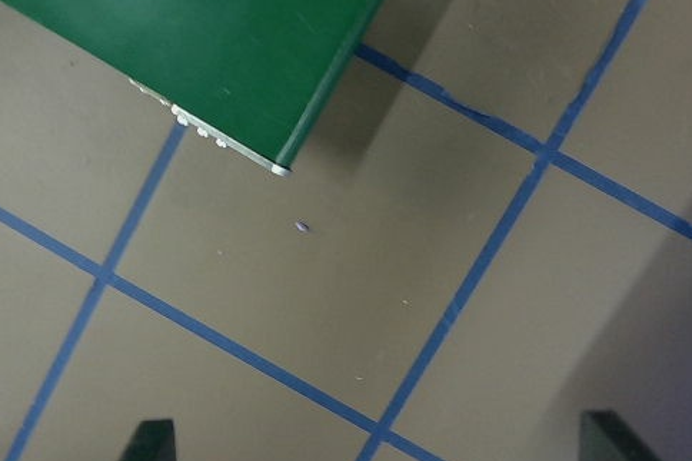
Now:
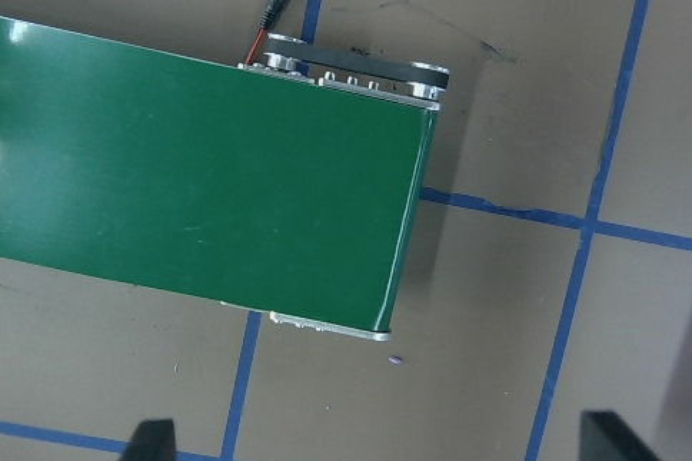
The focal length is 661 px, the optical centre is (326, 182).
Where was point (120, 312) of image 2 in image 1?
[51, 87]
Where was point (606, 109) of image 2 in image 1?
[606, 33]
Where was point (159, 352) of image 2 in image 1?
[75, 139]
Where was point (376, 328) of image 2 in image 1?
[278, 160]
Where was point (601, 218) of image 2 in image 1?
[563, 150]
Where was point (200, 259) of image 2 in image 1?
[123, 29]
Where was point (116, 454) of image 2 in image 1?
[3, 225]
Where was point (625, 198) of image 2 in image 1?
[597, 136]
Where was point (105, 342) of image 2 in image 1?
[28, 112]
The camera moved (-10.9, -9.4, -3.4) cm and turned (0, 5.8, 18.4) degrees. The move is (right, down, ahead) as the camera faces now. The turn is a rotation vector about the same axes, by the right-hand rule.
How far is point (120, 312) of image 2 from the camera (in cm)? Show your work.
Match in image 1: (51, 87)
Lens distortion: small
Without the rotation = (51, 87) rotated by (0, -5.8, -18.4) degrees = (-47, 190)
Disparity in x = -47 - 120 = -167 px
Pixels from centre = -47 - 326 = -373 px
Depth = (focal length * move right - pixels from centre * move ahead) / disparity = (661 * (-10.9) - (-373) * (-3.4)) / (-167) = (-7204.9 - 1268.2) / (-167) = -8473.1 / (-167) = 50.7 cm
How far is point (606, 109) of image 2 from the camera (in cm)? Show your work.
Match in image 1: (606, 33)
Lens distortion: small
Without the rotation = (606, 33) rotated by (0, -5.8, -18.4) degrees = (473, -30)
Disparity in y = -30 - 109 = -139 px
Pixels from centre = -30 - 182 = -212 px
Depth = (focal length * move down - pixels from centre * move ahead) / disparity = (661 * (-9.4) - (-212) * (-3.4)) / (-139) = (-6213.4 - 720.8) / (-139) = -6934.2 / (-139) = 49.9 cm
